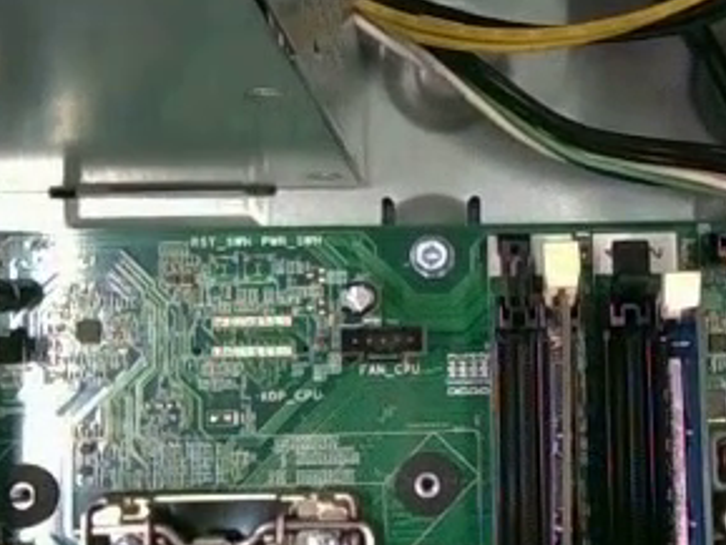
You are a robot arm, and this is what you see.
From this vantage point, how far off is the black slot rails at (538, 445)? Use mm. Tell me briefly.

Along the camera's viewing axis, the black slot rails at (538, 445) is 184 millimeters out.

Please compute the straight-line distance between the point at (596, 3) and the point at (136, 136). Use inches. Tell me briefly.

The real-world distance between the point at (596, 3) and the point at (136, 136) is approximately 4 inches.

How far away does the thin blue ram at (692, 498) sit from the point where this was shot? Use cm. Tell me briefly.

The estimated depth of the thin blue ram at (692, 498) from the camera is 17 centimeters.

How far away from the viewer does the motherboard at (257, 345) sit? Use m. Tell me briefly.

In camera coordinates, the motherboard at (257, 345) has a depth of 0.19 meters.

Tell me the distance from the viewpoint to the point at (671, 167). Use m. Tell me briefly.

The point at (671, 167) has a depth from the camera of 0.19 meters.

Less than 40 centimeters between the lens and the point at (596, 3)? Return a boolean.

true

